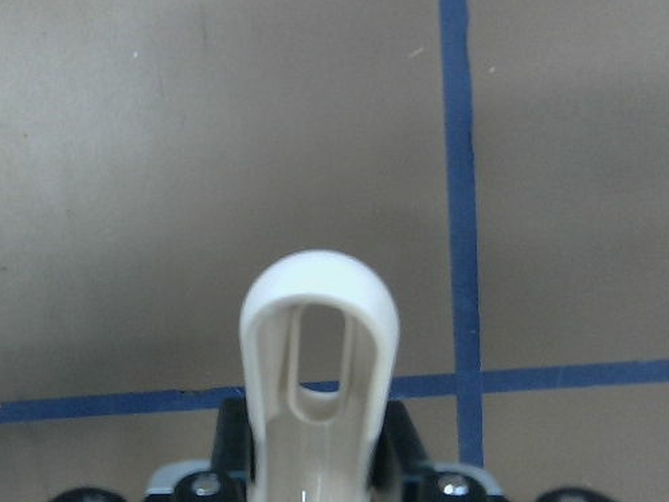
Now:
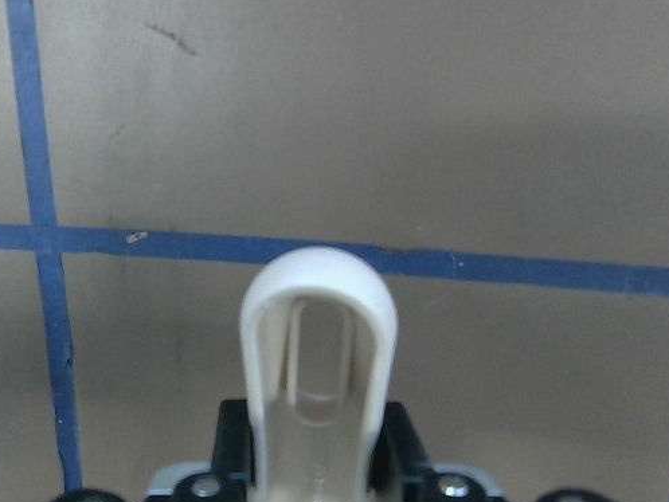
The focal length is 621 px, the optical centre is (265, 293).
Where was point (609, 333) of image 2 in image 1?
hidden
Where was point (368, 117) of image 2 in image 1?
[149, 296]
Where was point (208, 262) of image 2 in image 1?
[54, 420]
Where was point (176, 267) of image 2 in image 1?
[30, 427]
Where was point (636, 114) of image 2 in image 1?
hidden
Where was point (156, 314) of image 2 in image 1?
[23, 466]
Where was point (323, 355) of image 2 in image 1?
hidden
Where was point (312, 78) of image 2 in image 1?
[99, 273]
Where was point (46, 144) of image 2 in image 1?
out of view
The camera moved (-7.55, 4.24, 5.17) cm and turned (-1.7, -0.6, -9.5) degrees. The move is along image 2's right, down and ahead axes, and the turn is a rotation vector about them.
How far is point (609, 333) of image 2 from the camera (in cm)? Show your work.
In image 1: hidden, so can't triangulate
Depth ≈ 20.4 cm
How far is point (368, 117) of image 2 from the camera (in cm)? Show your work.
In image 1: (149, 296)
Lens distortion: small
Corrected for the turn = (149, 296) rotated by (1.7, 0.6, 9.5) degrees = (158, 259)
Parallax in x = 158 - 368 = -210 px
Pixels from centre = 158 - 265 = -107 px
Depth = (focal length * move right - pixels from centre * move ahead) / parallax = (621 * (-7.55) - (-107) * 5.17) / (-210) = (-4688.55 - (-553.19)) / (-210) = -4135.36 / (-210) = 19.7 cm
